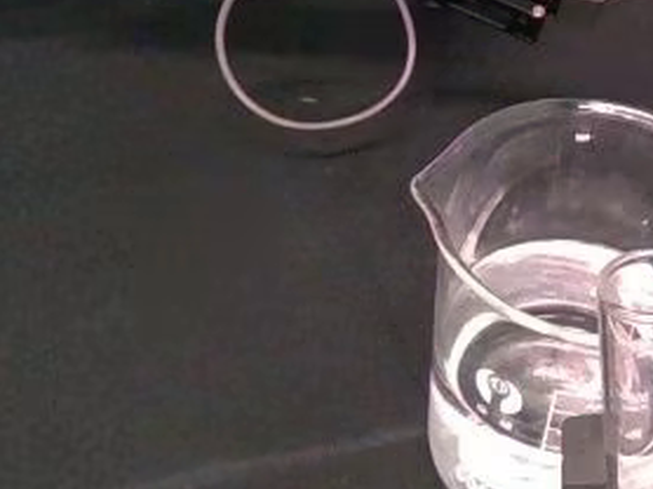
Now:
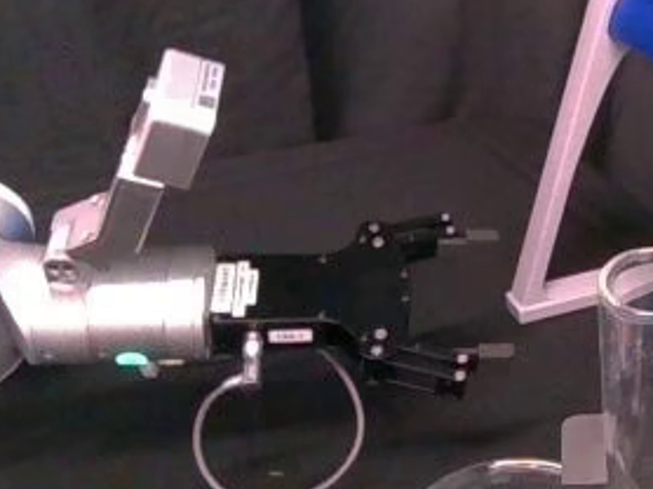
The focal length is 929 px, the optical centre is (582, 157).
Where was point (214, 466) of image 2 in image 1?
[240, 76]
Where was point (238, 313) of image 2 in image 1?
out of view
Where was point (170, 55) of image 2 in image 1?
out of view
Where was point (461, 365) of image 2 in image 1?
[541, 0]
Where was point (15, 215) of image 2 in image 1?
out of view
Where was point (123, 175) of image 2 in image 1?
out of view
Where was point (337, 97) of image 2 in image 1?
out of view
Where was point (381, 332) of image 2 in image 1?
out of view
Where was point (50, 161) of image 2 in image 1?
out of view
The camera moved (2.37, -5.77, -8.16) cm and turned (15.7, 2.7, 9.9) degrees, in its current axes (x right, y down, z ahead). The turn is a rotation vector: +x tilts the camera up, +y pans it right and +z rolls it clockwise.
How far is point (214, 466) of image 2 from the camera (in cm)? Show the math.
In image 1: (240, 76)
Lens distortion: small
With the camera's turn undone = (240, 76) rotated by (-15.7, -2.7, -9.9) degrees = (194, 400)
Parallax in y = 400 - 466 = -66 px
Pixels from centre = 400 - 157 = 243 px
Depth = (focal length * move down - pixels from centre * move ahead) / parallax = (929 * (-5.77) - 243 * (-8.16)) / (-66) = (-5360.33 - (-1982.88)) / (-66) = -3377.45 / (-66) = 51.2 cm
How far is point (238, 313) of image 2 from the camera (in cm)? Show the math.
In image 1: out of view, so can't triangulate
Depth by eye: about 45.1 cm
